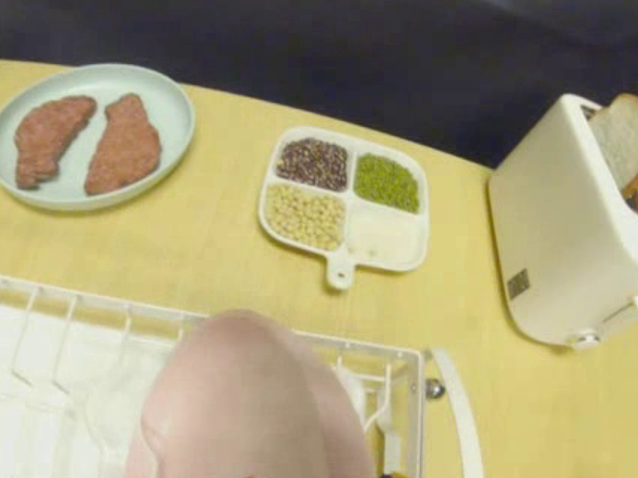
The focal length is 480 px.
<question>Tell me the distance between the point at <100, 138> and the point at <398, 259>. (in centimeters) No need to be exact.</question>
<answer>Roughly 31 cm</answer>
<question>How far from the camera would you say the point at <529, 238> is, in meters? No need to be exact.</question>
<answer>Roughly 0.40 m</answer>
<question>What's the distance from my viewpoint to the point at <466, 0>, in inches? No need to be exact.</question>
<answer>Roughly 17 in</answer>
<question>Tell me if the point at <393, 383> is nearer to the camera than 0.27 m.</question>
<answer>No</answer>
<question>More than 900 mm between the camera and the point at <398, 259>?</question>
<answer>No</answer>
